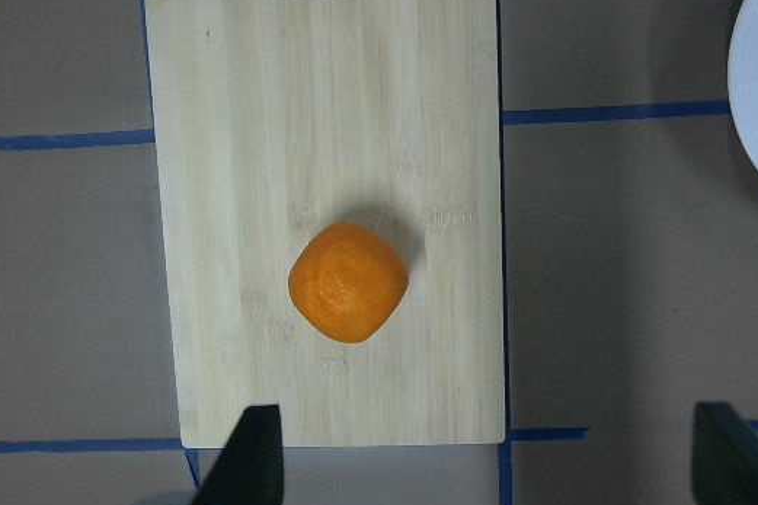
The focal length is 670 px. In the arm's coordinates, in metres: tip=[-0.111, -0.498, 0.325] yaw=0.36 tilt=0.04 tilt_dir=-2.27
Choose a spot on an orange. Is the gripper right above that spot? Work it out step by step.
Orange: pixel (348, 283)
Where the gripper would land: (462, 206)
Error right in the picture ≈ -0.072 m
Error up in the picture ≈ -0.037 m
Picture right, in the arm's axes = (cos(yaw), sin(yaw)) = (cos(0.36), sin(0.36)) = (0.936, 0.352)
Picture up, in the arm's axes = (-sin(yaw), cos(yaw)) = (-0.352, 0.936)
Move = error right × picture right + error up × picture up = -0.072 × (0.936, 0.352) + (-0.037) × (-0.352, 0.936) = (-0.054, -0.060) m
Goal = tip + move = (-0.111, -0.498) + (-0.054, -0.060) = (-0.165, -0.558) m
Length of the move = √((-0.054)² + (-0.060)²) = 0.081 m
Lined up (within 0.02 m)? 0.081 ≥ 0.02, so no
